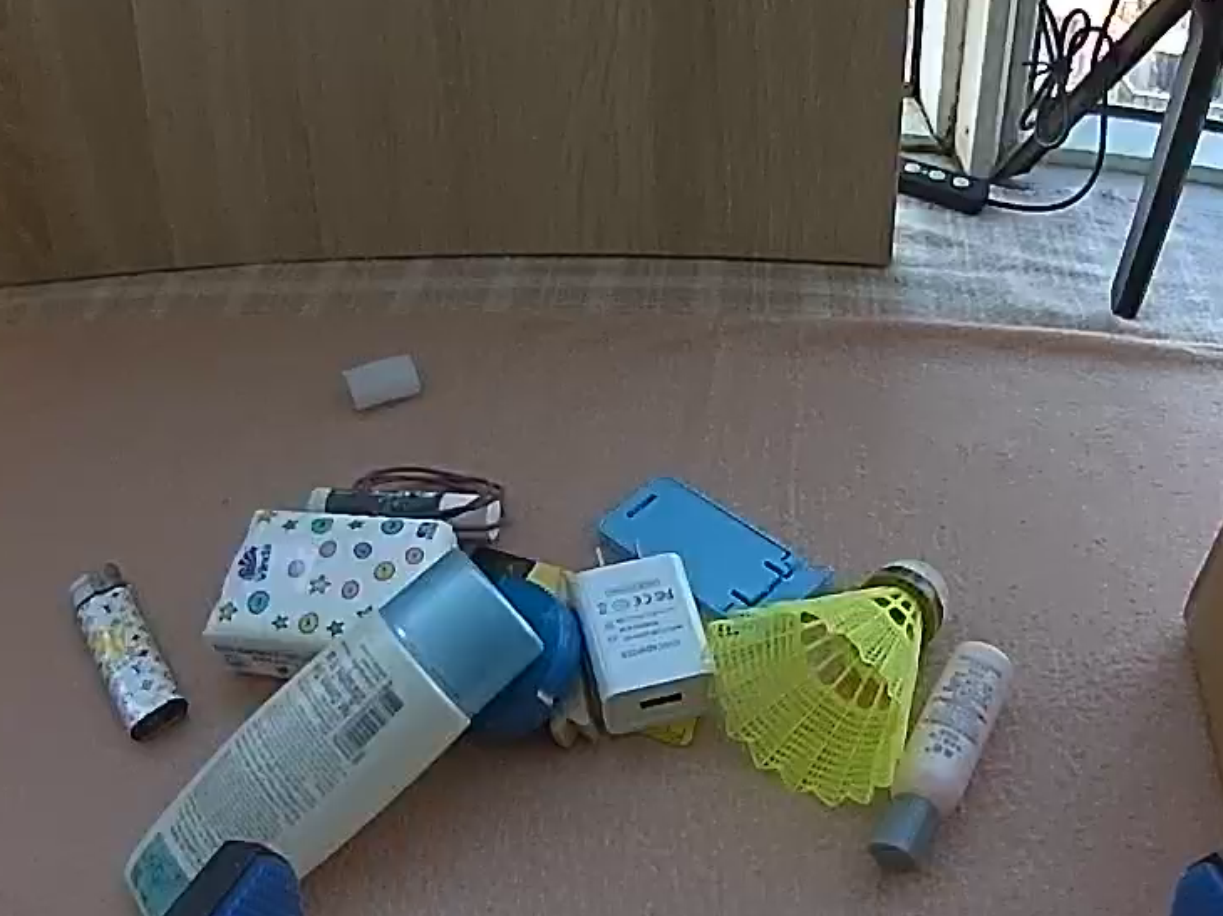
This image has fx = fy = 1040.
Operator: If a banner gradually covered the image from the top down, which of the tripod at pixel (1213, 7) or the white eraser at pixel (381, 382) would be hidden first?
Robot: the tripod
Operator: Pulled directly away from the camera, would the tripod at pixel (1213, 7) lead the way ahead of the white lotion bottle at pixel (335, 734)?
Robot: yes
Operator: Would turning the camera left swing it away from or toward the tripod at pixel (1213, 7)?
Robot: away from
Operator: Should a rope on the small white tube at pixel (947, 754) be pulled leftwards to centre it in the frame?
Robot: yes
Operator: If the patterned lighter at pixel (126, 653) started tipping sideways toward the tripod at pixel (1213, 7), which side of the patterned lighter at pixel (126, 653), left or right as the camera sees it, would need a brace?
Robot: right
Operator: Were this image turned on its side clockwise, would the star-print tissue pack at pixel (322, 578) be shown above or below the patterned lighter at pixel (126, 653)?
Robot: below
